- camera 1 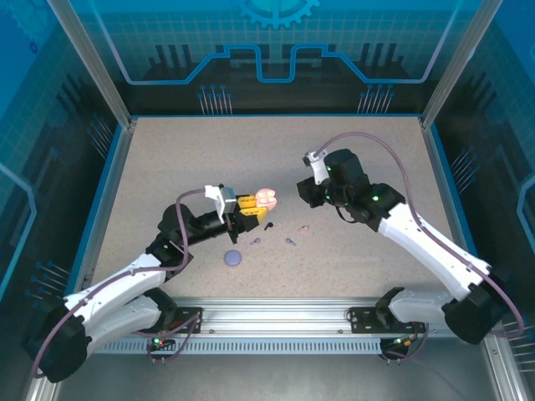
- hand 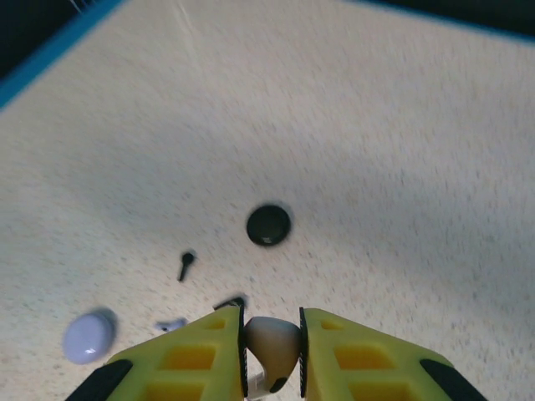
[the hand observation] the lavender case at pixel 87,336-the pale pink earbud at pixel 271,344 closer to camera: The pale pink earbud
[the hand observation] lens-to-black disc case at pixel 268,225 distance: 34.9 cm
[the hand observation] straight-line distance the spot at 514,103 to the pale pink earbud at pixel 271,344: 45.0 cm
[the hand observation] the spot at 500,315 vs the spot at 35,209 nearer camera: The spot at 500,315
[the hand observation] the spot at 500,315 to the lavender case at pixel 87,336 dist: 39.6 cm
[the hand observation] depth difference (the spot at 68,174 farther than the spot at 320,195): 7.7 cm
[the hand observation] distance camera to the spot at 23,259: 40.2 cm
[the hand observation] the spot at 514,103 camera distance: 38.7 cm
